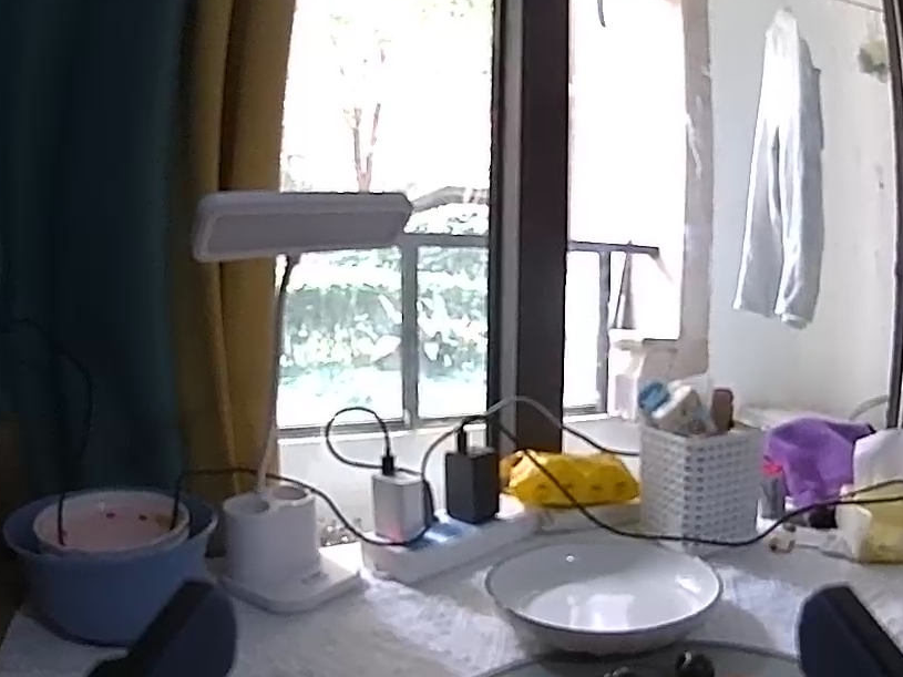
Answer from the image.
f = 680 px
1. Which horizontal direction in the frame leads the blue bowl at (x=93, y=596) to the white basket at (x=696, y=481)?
right
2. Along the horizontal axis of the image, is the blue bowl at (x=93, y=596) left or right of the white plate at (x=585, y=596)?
left
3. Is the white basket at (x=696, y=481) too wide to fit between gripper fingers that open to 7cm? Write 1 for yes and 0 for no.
1
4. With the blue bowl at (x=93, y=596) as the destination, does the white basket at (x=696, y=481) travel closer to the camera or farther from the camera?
closer
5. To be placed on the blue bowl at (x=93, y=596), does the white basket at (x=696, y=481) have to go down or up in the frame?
down
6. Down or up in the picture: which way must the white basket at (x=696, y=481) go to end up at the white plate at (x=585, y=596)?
down
